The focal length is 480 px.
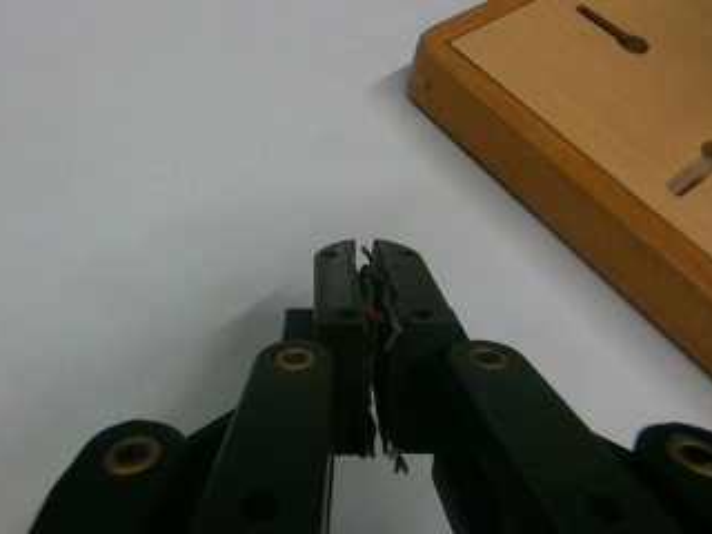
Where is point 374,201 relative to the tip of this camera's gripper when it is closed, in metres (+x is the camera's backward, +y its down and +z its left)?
(-0.037, -0.022, -0.004)

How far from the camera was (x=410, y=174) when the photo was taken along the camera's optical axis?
0.508 feet

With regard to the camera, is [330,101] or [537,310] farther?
[330,101]

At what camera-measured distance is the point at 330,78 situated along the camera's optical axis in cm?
17.3

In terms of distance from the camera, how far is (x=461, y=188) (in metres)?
0.15

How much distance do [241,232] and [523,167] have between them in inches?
3.34

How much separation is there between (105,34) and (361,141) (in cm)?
10.8

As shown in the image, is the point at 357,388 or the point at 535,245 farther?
the point at 535,245

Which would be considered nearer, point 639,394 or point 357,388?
point 357,388

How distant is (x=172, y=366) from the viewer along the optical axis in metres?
0.12

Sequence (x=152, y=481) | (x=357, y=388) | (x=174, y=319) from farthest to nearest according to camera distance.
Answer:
(x=174, y=319)
(x=357, y=388)
(x=152, y=481)

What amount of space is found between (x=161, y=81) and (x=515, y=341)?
14.4cm

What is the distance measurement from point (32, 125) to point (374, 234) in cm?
11.8

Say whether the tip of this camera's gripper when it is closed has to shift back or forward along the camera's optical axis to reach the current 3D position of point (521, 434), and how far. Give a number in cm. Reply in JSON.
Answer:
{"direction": "back", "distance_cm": 5.8}

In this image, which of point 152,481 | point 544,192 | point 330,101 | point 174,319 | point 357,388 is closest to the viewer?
point 152,481

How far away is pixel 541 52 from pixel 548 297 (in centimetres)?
7.9

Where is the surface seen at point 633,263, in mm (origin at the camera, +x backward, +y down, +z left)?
(-132, -1, -72)

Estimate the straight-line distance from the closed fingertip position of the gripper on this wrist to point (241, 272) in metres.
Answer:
0.04

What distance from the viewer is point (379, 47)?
0.18 metres

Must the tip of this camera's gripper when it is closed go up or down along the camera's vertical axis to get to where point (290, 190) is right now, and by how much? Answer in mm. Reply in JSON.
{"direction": "up", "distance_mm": 26}

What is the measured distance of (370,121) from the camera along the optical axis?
16.4cm

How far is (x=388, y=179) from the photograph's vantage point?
0.15 m

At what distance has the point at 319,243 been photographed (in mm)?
139

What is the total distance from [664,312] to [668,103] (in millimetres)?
65

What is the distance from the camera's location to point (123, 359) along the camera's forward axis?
0.12 meters

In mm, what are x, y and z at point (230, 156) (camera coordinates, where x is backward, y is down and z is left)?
(-151, -35, 40)

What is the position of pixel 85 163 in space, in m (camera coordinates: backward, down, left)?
(-0.145, -0.033, 0.085)
